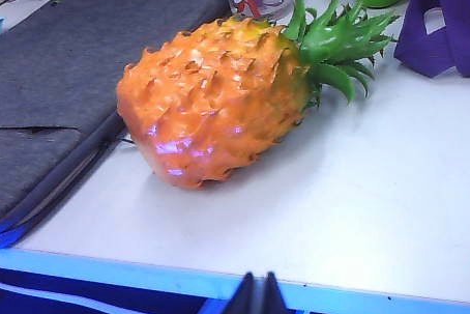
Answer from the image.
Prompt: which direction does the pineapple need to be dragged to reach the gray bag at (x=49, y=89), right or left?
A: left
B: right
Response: A

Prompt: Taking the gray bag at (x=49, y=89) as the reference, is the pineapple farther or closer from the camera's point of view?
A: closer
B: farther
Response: A

